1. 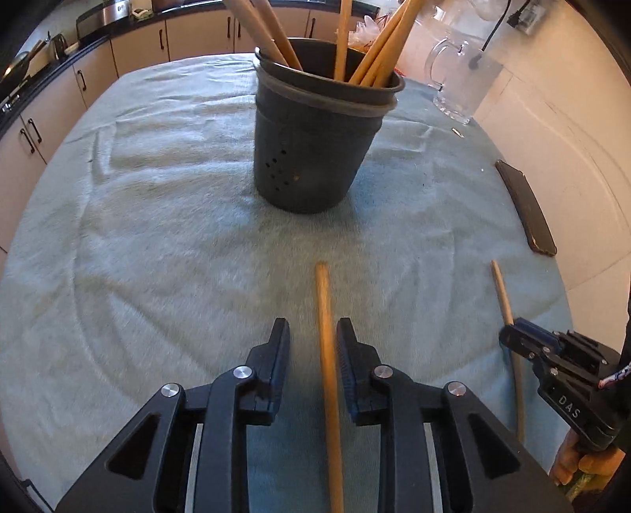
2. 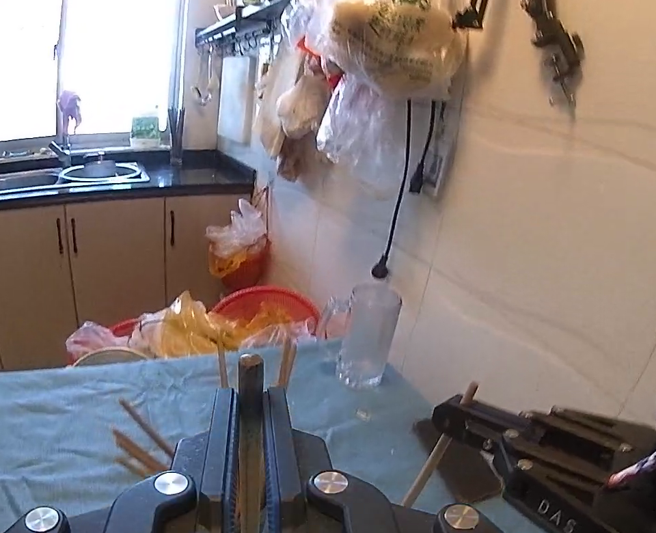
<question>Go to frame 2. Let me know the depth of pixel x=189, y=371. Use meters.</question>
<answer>0.618</answer>
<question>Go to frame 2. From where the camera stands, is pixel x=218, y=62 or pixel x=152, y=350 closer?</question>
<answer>pixel x=152, y=350</answer>
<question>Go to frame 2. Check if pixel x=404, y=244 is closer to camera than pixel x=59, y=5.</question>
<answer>yep</answer>
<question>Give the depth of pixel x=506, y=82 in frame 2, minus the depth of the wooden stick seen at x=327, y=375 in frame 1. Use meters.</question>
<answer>0.468</answer>
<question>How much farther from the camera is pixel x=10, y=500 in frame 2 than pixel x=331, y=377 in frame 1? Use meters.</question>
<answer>0.189</answer>
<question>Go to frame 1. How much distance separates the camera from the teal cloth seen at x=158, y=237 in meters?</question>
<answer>0.140</answer>
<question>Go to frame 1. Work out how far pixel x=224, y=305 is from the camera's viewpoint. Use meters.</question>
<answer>0.132</answer>
